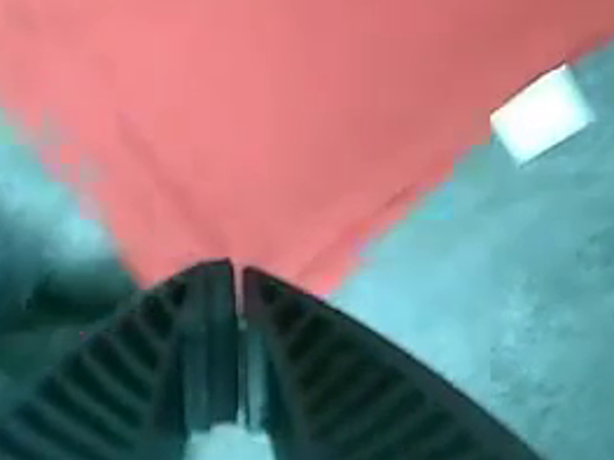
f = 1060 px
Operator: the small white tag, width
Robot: 1.3 cm
